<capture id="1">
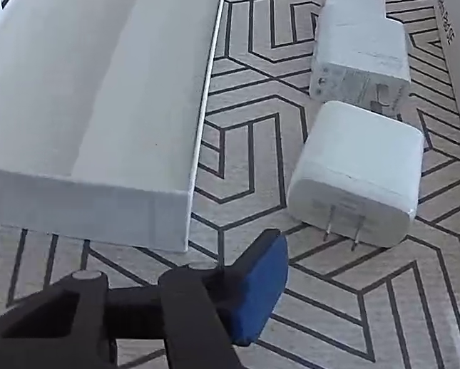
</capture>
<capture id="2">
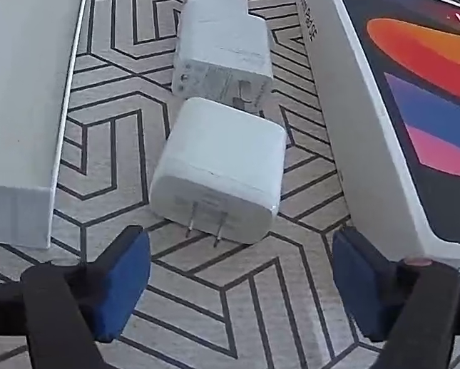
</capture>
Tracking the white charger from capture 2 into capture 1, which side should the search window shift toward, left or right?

right

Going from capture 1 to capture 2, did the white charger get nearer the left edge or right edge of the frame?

left edge

